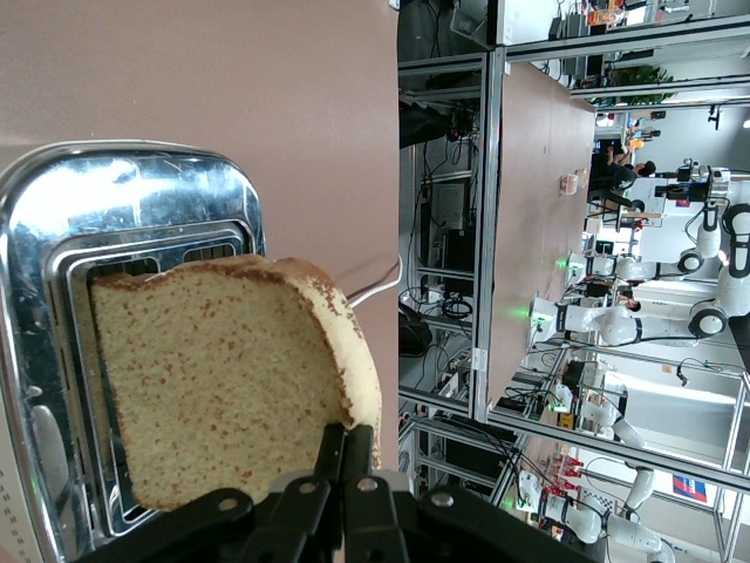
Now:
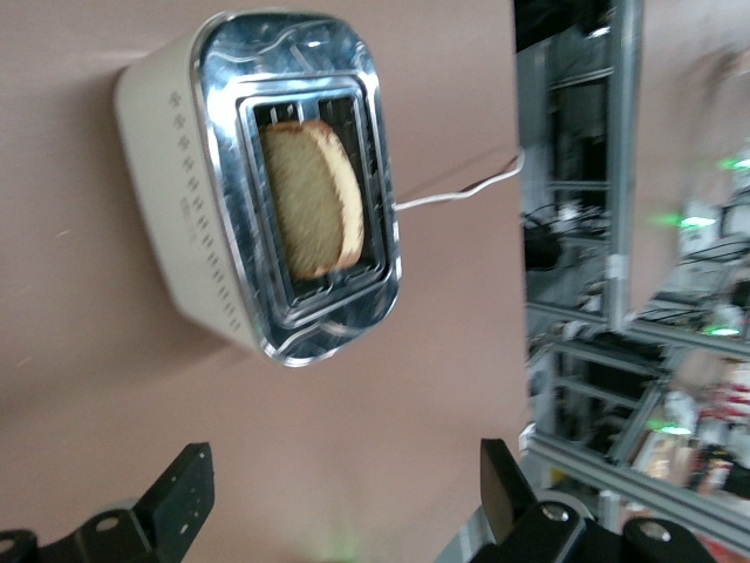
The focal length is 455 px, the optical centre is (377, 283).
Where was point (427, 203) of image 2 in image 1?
hidden
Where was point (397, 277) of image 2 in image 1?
hidden
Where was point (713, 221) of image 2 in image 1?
[552, 317]
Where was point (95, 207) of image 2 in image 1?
out of view
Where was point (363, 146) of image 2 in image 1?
hidden
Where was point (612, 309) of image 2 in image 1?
[472, 399]
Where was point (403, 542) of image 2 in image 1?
out of view
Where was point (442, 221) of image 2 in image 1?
hidden
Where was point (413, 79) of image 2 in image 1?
[298, 187]
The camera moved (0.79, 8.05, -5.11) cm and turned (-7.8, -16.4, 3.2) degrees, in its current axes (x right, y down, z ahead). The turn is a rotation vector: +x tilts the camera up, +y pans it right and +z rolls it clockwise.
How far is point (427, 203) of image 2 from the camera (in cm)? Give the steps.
In image 1: hidden, so can't triangulate
Depth: about 69.4 cm
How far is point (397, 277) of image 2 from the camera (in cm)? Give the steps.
In image 1: hidden, so can't triangulate
Depth: about 40.9 cm
